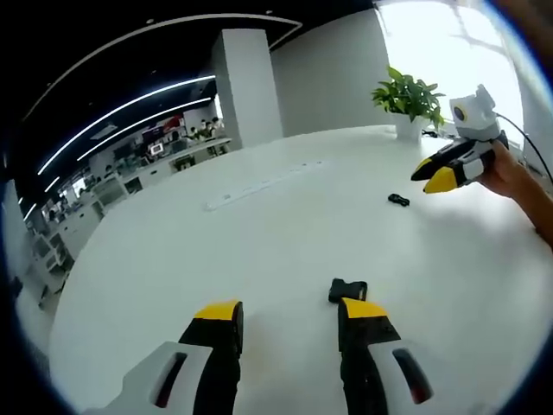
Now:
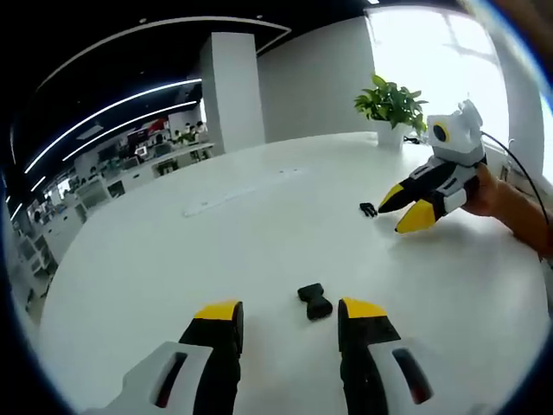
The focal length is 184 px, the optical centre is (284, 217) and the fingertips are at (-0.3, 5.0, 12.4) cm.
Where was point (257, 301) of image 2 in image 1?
[271, 298]
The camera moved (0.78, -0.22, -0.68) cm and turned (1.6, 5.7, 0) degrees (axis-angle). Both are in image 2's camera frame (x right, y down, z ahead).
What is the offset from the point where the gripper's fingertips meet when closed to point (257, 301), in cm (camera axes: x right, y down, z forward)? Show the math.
In image 1: (271, 298)
Lens distortion: small
With the camera's turn undone = (271, 298) rotated by (-1.6, -5.7, 0) degrees = (252, 305)
Parallax in x = 252 - 257 = -5 px, too small to triangulate
Estimated depth ~ 14.1 cm
Right of the camera ~ -2.2 cm
Down from the camera ~ 7.0 cm
Offset = (right, down, depth) - fingertips = (-2.2, 7.0, 14.1) - (-0.3, 5.0, 12.4) = (-1.9, 2.0, 1.7) cm
Would closing now pinch that exact spot? no
